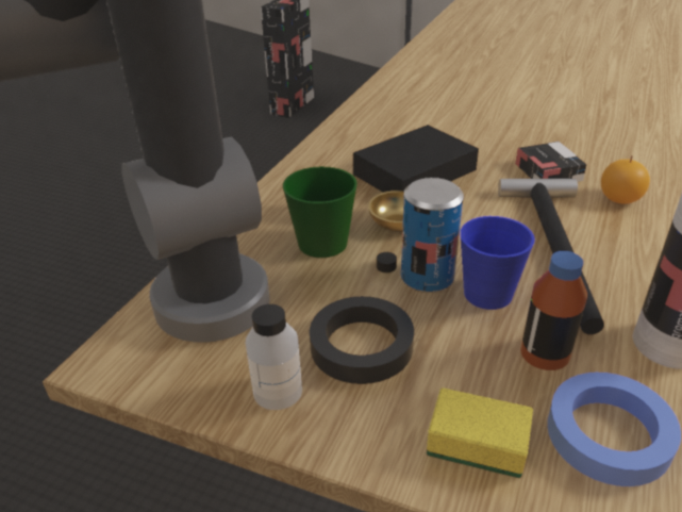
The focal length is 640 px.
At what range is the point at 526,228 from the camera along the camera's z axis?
71.0 centimetres

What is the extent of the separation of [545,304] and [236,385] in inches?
12.39

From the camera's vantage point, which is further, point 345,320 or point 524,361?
point 345,320

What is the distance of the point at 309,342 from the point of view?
27.15 inches

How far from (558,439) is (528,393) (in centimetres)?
6.9

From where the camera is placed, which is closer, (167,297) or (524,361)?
(524,361)

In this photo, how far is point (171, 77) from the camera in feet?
1.802

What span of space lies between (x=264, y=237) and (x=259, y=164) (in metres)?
2.065

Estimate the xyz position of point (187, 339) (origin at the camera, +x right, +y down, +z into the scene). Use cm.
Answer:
(-16.4, 8.9, 68.8)

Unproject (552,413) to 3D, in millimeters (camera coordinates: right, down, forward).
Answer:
(193, 144, 569)

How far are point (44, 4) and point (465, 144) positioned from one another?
0.620 metres

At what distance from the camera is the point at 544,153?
3.196 ft

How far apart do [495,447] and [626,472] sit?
0.366 ft

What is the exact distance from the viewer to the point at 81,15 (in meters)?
0.568

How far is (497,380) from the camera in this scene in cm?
63.6

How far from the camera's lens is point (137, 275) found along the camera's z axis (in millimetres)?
2223

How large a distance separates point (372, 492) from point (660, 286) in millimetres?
346

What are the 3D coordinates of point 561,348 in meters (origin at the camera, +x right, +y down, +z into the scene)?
(0.221, 0.093, 0.627)

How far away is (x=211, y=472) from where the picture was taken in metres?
1.563

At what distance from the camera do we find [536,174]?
0.952m
